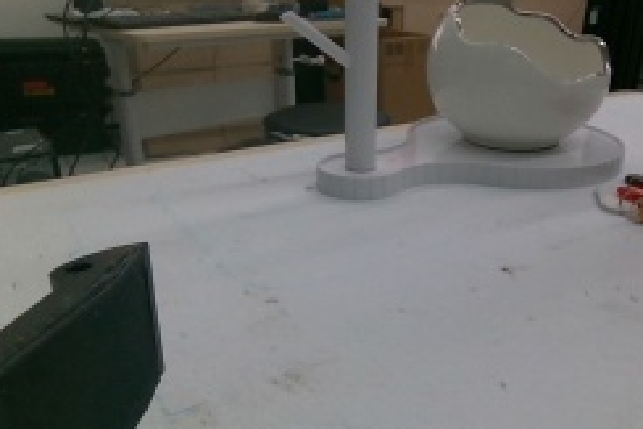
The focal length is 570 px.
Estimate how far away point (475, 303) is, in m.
0.250
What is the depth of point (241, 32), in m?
1.426
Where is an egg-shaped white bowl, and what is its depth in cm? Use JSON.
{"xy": [520, 72], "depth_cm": 37.6}
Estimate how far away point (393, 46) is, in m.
2.196
